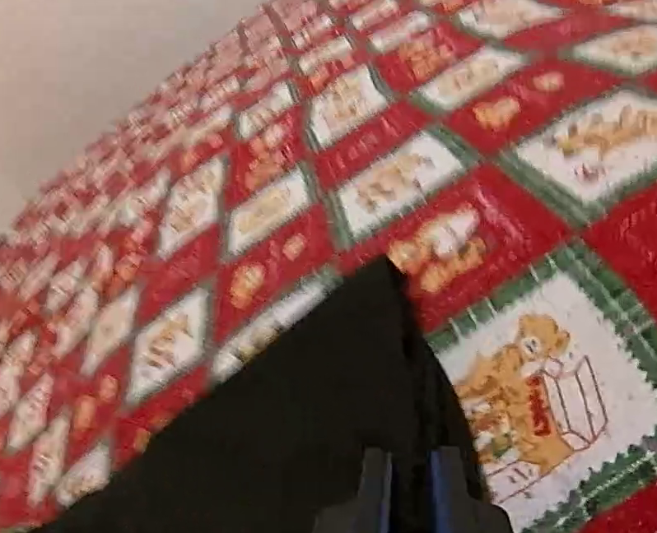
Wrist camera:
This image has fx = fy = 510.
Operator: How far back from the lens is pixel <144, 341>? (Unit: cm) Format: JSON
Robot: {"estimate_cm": 38}
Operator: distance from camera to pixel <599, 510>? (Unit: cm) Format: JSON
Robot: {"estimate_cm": 10}
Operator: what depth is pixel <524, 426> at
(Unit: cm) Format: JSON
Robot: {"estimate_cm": 13}
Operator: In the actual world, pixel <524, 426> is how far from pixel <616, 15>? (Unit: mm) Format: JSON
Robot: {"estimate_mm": 384}
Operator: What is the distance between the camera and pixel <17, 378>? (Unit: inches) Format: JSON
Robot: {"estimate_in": 23}
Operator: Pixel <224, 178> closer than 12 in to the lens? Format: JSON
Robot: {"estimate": false}
